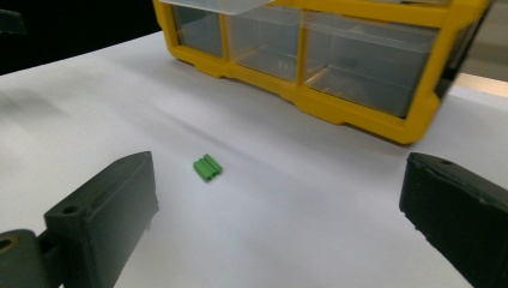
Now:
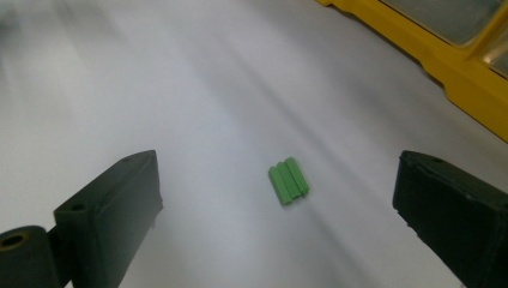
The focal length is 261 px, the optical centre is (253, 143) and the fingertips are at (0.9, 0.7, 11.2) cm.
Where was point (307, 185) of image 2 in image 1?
[221, 166]
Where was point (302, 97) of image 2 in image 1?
[211, 125]
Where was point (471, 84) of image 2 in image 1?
[304, 97]
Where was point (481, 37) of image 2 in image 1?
[297, 74]
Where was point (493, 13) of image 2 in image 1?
[296, 63]
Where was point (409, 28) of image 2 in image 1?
[266, 77]
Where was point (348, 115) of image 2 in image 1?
[242, 128]
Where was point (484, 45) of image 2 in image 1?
[301, 77]
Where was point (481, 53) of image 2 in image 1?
[302, 81]
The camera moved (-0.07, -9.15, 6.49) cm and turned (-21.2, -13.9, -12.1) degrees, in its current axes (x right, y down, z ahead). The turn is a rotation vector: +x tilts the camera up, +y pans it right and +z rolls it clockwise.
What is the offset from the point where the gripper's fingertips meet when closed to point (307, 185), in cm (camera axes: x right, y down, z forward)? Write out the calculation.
Match in image 1: (221, 166)
Lens distortion: small
Without the rotation = (221, 166) rotated by (21.2, 13.9, 12.1) degrees = (291, 67)
Shift in y = 67 - 185 = -118 px
Pixels from centre = 67 - 143 = -76 px
Depth = (focal length * move down - pixels from centre * move ahead) / shift = (261 * (-9.15) - (-76) * 6.49) / (-118) = (-2388.15 - (-493.24)) / (-118) = -1894.91 / (-118) = 16.1 cm
Right of the camera = (x - centre x) * depth / focal length = (307 - 253) * 16.1 / 261 = 3.3 cm
Down from the camera = (y - centre y) * depth / focal length = (185 - 143) * 16.1 / 261 = 2.6 cm
From the fingertips = (right, down, depth) - fingertips = (3.3, 2.6, 16.1) - (0.9, 0.7, 11.2) = (2.4, 1.9, 4.9) cm
Between the fingers? no
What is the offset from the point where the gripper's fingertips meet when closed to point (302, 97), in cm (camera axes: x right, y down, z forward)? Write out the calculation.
Match in image 1: (211, 125)
Lens distortion: small
Without the rotation = (211, 125) rotated by (21.2, 13.9, 12.1) degrees = (290, 19)
Shift in y = 19 - 97 = -78 px
Pixels from centre = 19 - 143 = -124 px
Depth = (focal length * move down - pixels from centre * move ahead) / shift = (261 * (-9.15) - (-124) * 6.49) / (-78) = (-2388.15 - (-804.76)) / (-78) = -1583.39 / (-78) = 20.3 cm
Right of the camera = (x - centre x) * depth / focal length = (302 - 253) * 20.3 / 261 = 3.8 cm
Down from the camera = (y - centre y) * depth / focal length = (97 - 143) * 20.3 / 261 = -3.6 cm
From the fingertips = (right, down, depth) - fingertips = (3.8, -3.6, 20.3) - (0.9, 0.7, 11.2) = (2.9, -4.3, 9.1) cm
Between the fingers? no
